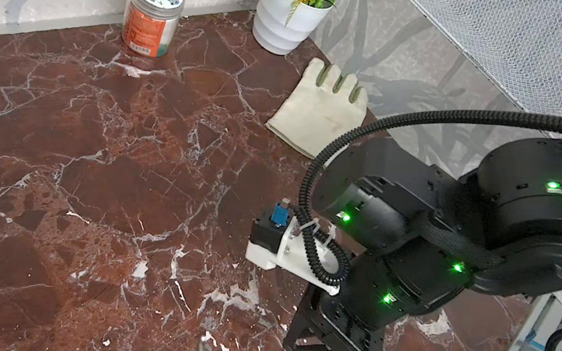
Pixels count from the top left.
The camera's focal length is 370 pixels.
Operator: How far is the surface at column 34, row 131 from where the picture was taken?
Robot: 41 cm from the camera.
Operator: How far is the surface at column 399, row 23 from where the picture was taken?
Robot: 78 cm from the camera.
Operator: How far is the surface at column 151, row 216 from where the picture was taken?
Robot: 43 cm from the camera.
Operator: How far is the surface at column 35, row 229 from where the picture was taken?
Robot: 36 cm from the camera.
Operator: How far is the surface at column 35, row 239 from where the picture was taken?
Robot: 35 cm from the camera.
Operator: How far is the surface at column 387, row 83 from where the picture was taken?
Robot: 83 cm from the camera.
